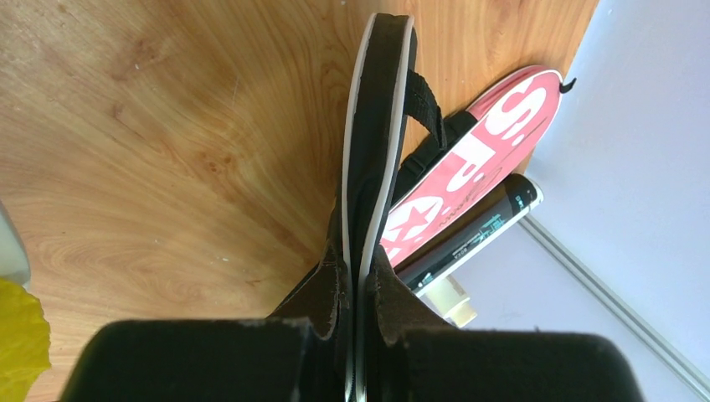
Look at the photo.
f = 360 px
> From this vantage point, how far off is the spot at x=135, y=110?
7.4 in.
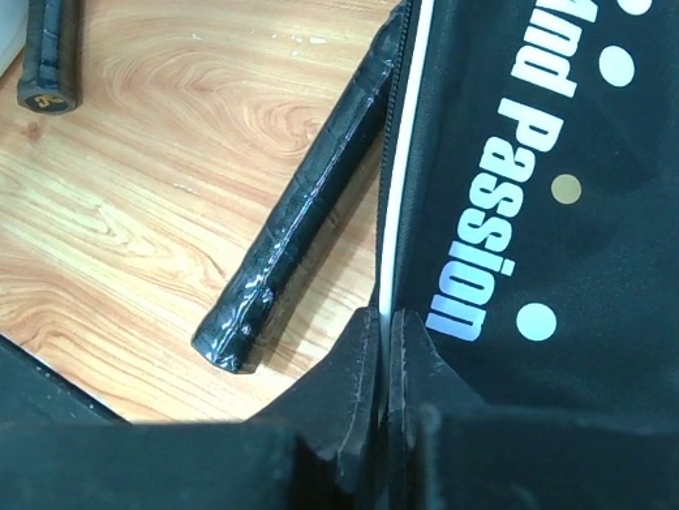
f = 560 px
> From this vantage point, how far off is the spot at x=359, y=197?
9.7 in.
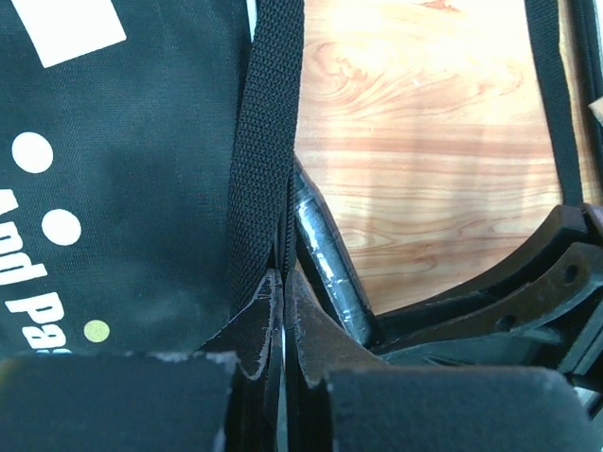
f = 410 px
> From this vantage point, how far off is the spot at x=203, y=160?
7.8 in.
